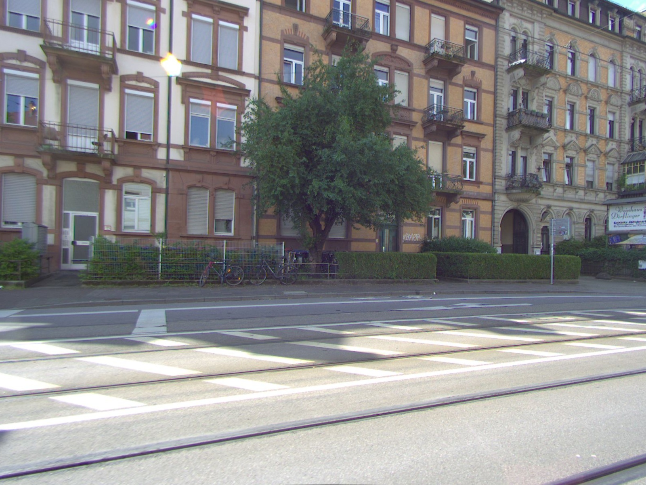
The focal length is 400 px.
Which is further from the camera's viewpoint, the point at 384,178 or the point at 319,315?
the point at 384,178

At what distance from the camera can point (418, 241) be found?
74.3ft

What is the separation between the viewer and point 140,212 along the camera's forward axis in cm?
1750

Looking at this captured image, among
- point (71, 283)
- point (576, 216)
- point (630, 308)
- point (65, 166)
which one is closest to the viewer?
point (630, 308)

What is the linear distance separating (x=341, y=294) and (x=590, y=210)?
25.2 meters

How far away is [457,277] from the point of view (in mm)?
17645

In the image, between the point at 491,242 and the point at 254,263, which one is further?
the point at 491,242

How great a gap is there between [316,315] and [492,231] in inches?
768

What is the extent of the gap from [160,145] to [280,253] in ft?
25.5

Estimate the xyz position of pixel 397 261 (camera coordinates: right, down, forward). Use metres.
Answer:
(3.04, 0.76, 16.13)

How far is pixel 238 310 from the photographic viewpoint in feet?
29.1

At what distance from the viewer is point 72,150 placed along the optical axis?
15.4m

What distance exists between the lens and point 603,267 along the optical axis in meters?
23.9

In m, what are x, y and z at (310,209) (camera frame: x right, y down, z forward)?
(-0.49, -1.28, 15.92)

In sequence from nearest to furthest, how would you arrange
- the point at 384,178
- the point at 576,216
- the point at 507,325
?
the point at 507,325 < the point at 384,178 < the point at 576,216

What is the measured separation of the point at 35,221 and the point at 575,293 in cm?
1922

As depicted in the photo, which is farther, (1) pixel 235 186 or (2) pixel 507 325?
(1) pixel 235 186

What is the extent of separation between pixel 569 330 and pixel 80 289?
1208 centimetres

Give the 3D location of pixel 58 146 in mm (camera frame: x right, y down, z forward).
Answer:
(-9883, -3443, 15188)

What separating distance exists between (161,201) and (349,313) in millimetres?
11938

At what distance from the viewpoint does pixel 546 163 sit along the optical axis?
27.1 m

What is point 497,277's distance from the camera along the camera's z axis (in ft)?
58.1

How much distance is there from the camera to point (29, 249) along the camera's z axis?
12.9 meters
